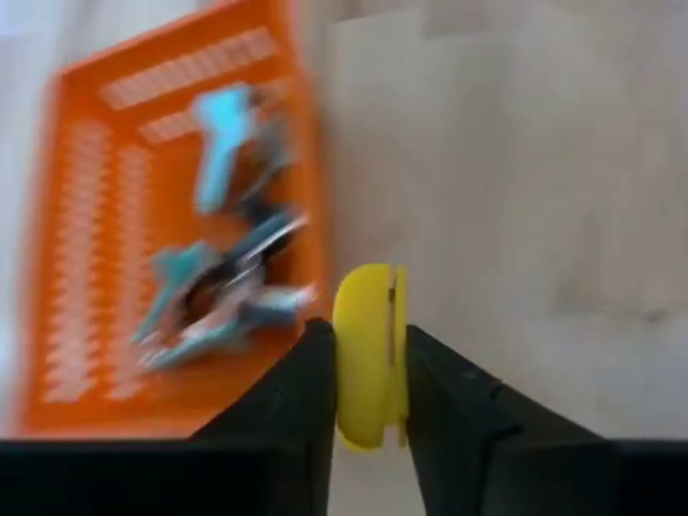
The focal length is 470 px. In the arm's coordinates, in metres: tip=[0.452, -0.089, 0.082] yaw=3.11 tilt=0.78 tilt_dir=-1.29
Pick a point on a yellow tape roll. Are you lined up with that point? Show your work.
Yellow tape roll: at (364, 344)
Where the gripper would land, going straight down: (367, 342)
Gap right in the image ≈ 0.002 m
Gap up in the image ≈ -0.003 m
Image right, in the arm's axes = (cos(yaw), sin(yaw)) = (cos(3.11), sin(3.11)) = (-1.000, 0.032)
Image up, in the arm's axes = (-sin(yaw), cos(yaw)) = (-0.032, -1.000)
Move = gap right * image right + gap up * image up = 0.002 * (-1.000, 0.032) + (-0.003) * (-0.032, -1.000) = (-0.002, 0.003) m
Target = tip + move = (0.452, -0.089) + (-0.002, 0.003) = (0.450, -0.086) m
Distance to move = sqrt((-0.002)^2 + 0.003^2) = 0.004 m
Lined up (within 0.02 m)? 0.004 < 0.02, so yes
